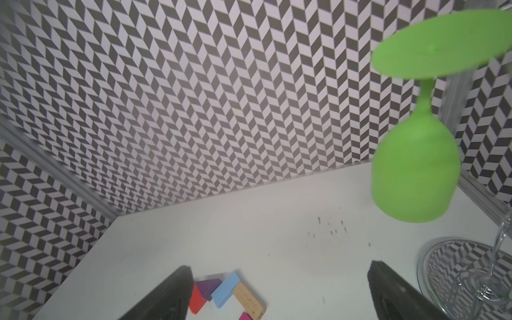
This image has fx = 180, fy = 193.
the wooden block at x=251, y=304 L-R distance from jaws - left: 2 centimeters
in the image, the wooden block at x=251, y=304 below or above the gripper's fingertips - below
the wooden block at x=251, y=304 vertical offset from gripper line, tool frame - down: 27 centimeters
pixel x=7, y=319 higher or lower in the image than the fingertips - lower
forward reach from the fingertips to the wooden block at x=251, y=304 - 12 centimeters
